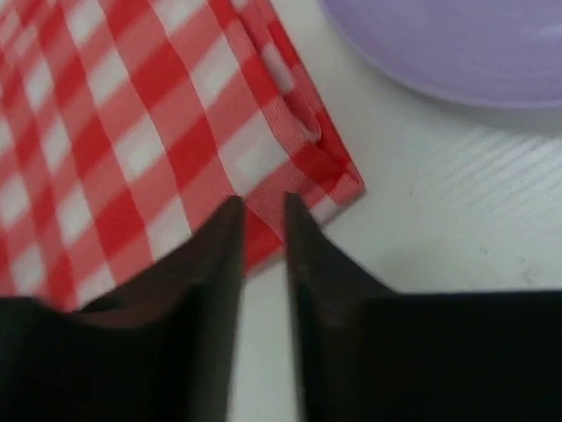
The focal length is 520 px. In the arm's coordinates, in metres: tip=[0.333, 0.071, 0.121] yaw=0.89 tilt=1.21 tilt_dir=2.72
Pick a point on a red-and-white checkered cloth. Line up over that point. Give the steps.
Red-and-white checkered cloth: pixel (137, 90)
Going straight down, the gripper lands at: (391, 227)
Offset right in the picture ≈ -0.151 m
Offset up in the picture ≈ 0.091 m
Picture right, in the arm's axes = (cos(yaw), sin(yaw)) = (cos(0.89), sin(0.89)) = (0.629, 0.777)
Picture up, in the arm's axes = (-sin(yaw), cos(yaw)) = (-0.777, 0.629)
Move = offset right × picture right + offset up × picture up = -0.151 × (0.629, 0.777) + 0.091 × (-0.777, 0.629) = (-0.166, -0.060) m
New position = tip + move = (0.333, 0.071) + (-0.166, -0.060) = (0.167, 0.011) m
Distance to move = √((-0.166)² + (-0.060)²) = 0.177 m
Lined up already (within 0.02 m)? 0.177 ≥ 0.02, so no
